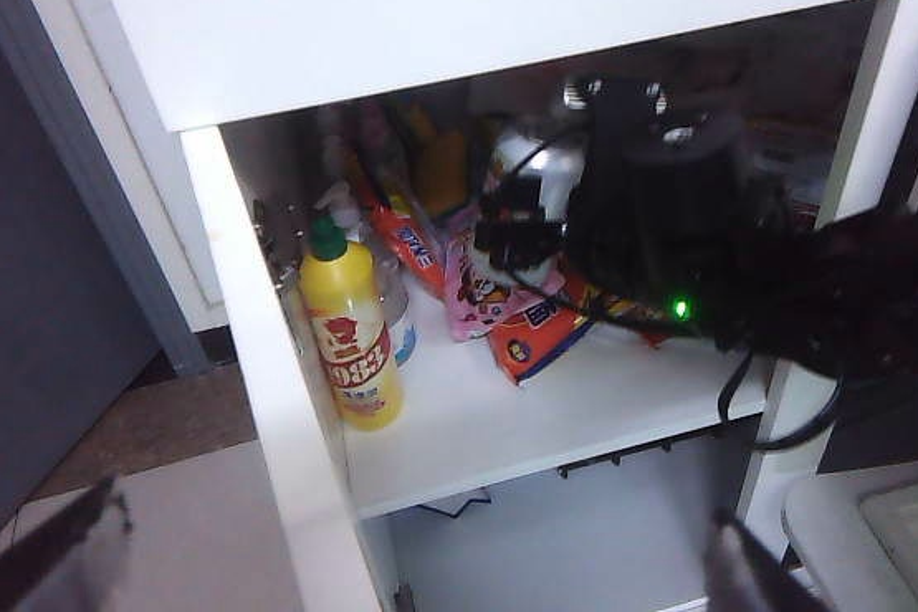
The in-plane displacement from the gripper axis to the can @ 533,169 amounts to 41mm to the right and 121mm down.
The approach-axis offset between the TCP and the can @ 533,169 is 358mm.
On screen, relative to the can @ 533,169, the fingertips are lower.
